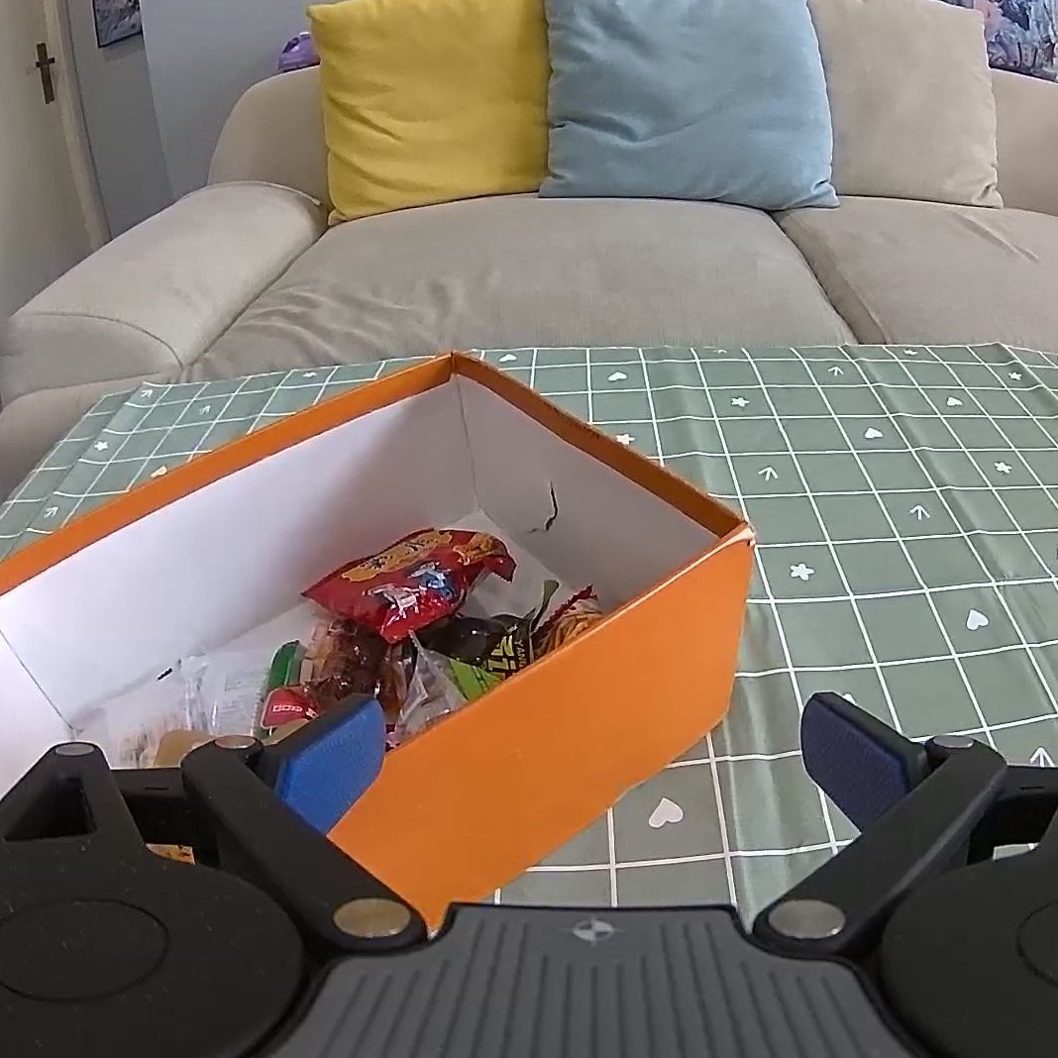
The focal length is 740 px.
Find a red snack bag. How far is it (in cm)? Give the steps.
Pixel: (416, 581)
Opposite edges: (343, 618), (498, 537)
Size in pixels = √((498 − 343)² + (618 − 537)²) = 175 px
True size ≈ 8.8 cm
Distance = focal length × true size ÷ size in pixels = 740 × 8.8 ÷ 175 = 37.2 cm
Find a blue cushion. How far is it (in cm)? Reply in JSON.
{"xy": [684, 90], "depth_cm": 94.7}
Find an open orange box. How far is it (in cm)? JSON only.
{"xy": [550, 709], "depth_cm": 23.0}
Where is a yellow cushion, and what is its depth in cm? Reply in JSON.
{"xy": [431, 90], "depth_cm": 99.7}
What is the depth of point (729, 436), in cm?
52.7
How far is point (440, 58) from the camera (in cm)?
97.2
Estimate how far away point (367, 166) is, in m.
1.040
